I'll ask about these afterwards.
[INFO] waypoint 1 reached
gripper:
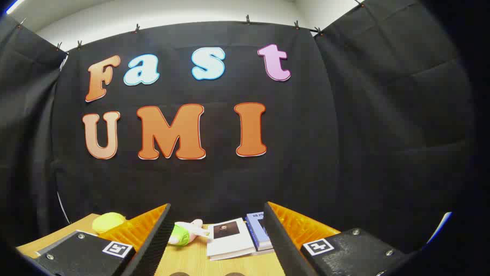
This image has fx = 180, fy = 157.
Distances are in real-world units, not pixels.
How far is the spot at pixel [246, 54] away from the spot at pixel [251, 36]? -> about 19.4 centimetres
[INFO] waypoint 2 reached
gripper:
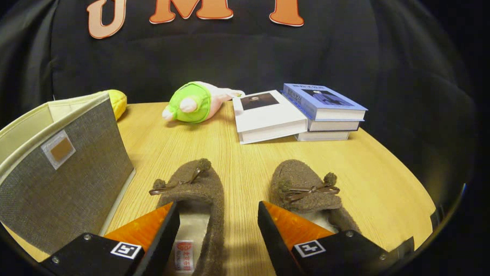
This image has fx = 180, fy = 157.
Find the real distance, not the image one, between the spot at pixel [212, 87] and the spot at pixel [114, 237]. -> about 43.4 centimetres
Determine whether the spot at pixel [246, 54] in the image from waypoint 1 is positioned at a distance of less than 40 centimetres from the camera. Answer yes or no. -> no
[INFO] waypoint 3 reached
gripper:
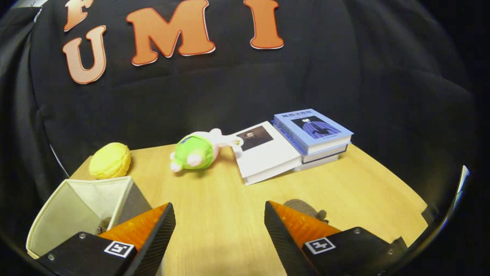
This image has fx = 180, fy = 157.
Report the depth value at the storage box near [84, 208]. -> about 24.4 centimetres
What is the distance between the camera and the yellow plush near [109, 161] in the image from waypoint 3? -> about 43.0 centimetres
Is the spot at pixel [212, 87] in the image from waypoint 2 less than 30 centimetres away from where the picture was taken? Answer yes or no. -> no
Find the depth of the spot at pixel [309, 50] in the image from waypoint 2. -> about 65.9 centimetres
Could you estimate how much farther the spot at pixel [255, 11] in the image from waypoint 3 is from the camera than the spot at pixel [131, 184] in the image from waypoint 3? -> about 33.9 centimetres
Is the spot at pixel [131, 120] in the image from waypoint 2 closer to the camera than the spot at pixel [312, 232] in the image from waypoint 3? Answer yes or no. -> no
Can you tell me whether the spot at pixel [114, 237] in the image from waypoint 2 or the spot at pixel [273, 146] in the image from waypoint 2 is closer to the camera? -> the spot at pixel [114, 237] in the image from waypoint 2
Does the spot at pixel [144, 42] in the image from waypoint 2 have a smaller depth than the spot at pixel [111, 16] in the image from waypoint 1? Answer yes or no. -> yes
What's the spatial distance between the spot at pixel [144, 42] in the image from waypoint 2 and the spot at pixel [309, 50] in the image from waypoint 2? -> about 71.9 centimetres
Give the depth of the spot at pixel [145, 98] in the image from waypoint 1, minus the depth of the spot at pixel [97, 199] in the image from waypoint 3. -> 56.8 centimetres
